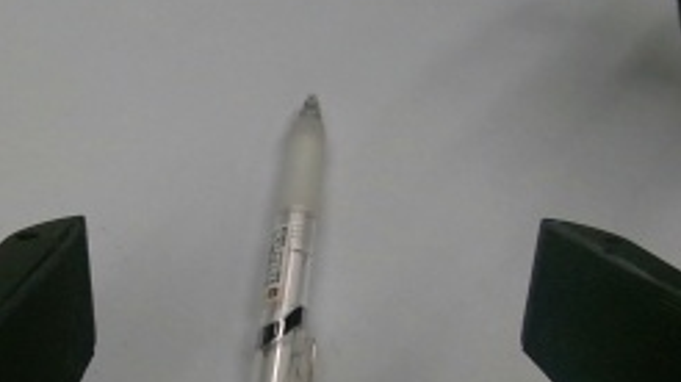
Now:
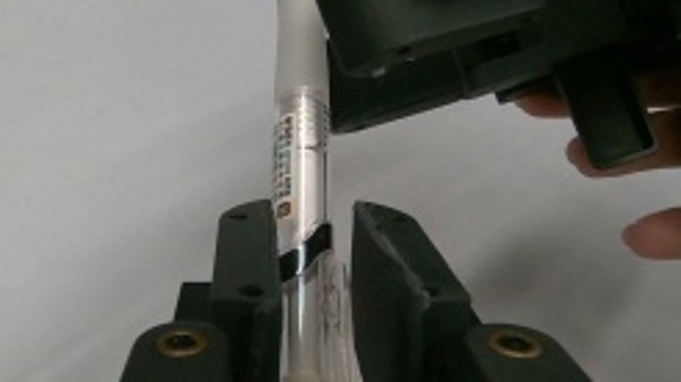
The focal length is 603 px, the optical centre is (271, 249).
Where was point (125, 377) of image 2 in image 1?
on the gripper
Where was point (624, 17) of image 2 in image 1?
out of view
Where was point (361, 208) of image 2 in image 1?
on the gripper
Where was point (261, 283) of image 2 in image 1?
on the gripper
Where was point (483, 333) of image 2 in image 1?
on the gripper
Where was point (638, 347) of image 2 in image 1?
out of view
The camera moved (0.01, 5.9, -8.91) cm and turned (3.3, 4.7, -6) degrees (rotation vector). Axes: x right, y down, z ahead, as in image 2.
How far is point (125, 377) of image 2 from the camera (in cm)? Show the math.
Match in image 1: it moves with the camera, so can't triangulate
Estimated depth ≈ 6.7 cm
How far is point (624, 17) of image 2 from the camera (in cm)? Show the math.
Match in image 1: out of view, so can't triangulate
Estimated depth ≈ 15.0 cm
